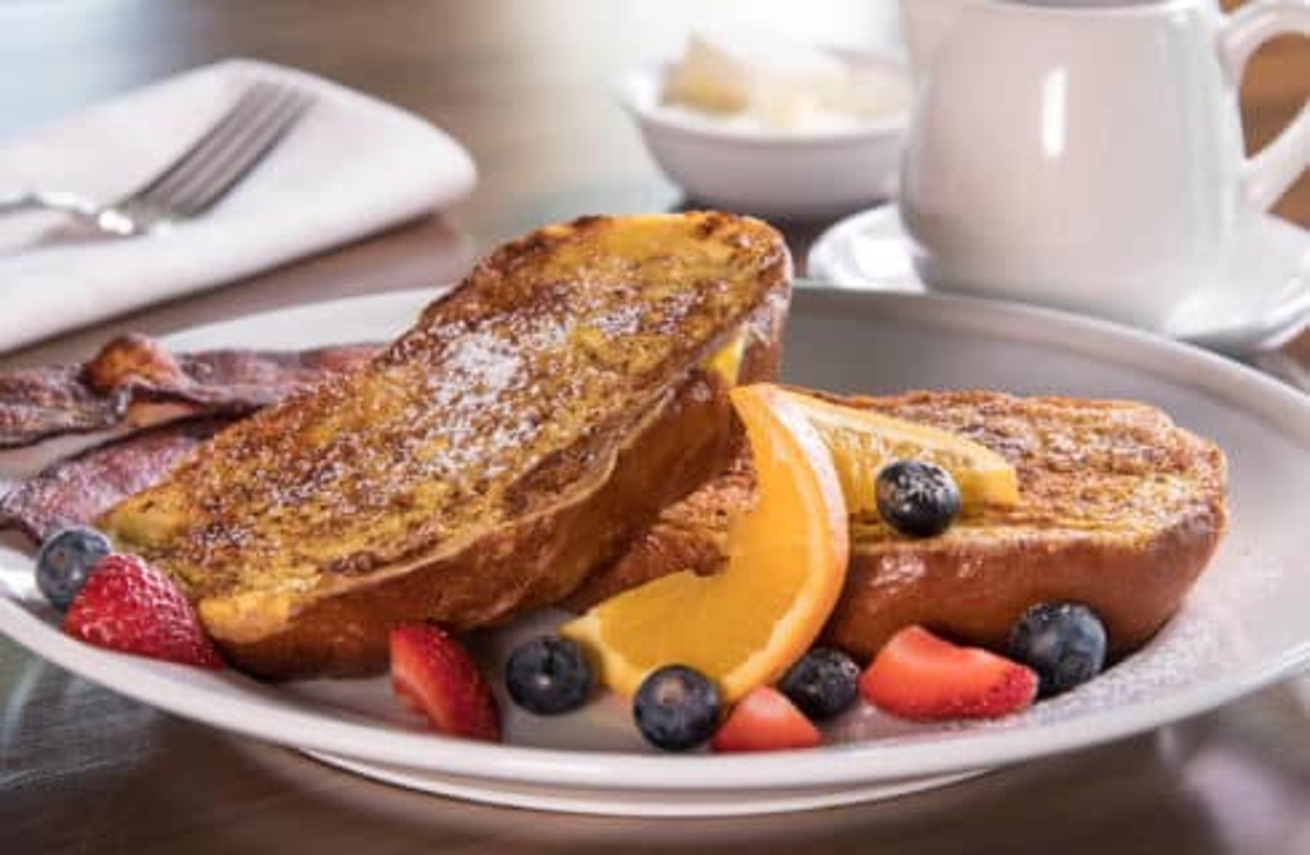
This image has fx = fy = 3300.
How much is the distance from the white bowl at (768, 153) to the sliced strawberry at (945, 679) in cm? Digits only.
30.2
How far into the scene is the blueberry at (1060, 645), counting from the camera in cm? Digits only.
56.7
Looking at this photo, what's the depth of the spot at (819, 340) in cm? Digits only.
72.3
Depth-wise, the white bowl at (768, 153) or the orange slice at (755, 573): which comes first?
orange slice
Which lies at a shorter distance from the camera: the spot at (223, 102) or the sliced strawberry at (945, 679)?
sliced strawberry at (945, 679)
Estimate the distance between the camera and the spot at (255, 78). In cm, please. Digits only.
94.6
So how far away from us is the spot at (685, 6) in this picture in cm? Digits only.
115.1
